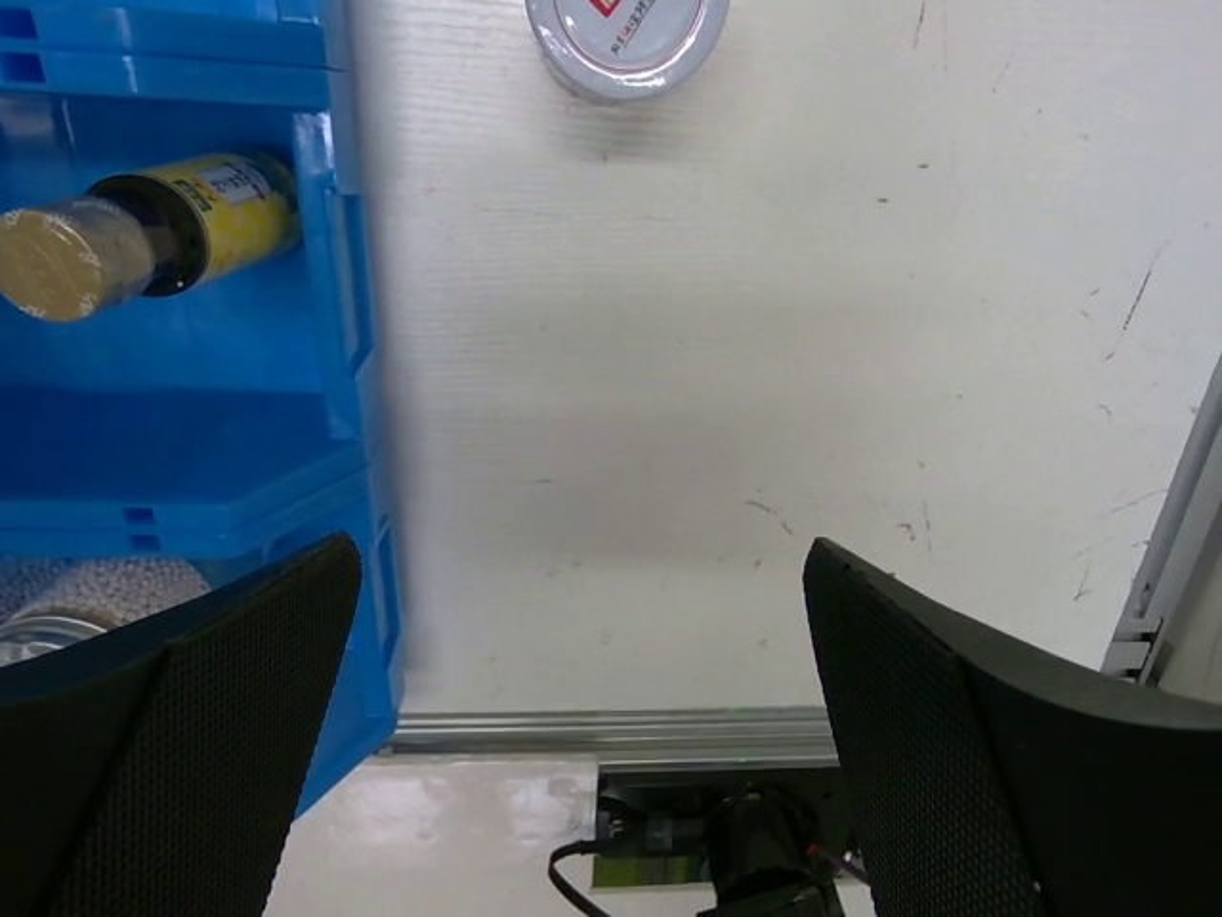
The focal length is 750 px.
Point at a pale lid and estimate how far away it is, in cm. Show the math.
Pixel: (79, 253)
Edge pixels: (77, 199), (77, 318)
Span in pixels = 318 - 199 = 119 px
Physical span ≈ 3.0 cm
Depth = focal length * physical span / span in pixels = 750 * 3.0 / 119 = 18.9 cm
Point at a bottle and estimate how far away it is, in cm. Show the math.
Pixel: (163, 230)
Edge pixels: (131, 175), (163, 295)
Span in pixels = sqrt((163 - 131)^2 + (295 - 175)^2) = 124 px
Physical span ≈ 3.5 cm
Depth = focal length * physical span / span in pixels = 750 * 3.5 / 124 = 21.2 cm
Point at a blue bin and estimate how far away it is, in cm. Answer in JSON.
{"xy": [197, 425], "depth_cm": 32.0}
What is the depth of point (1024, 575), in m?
0.43
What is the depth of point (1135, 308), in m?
0.37
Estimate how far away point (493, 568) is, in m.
0.41
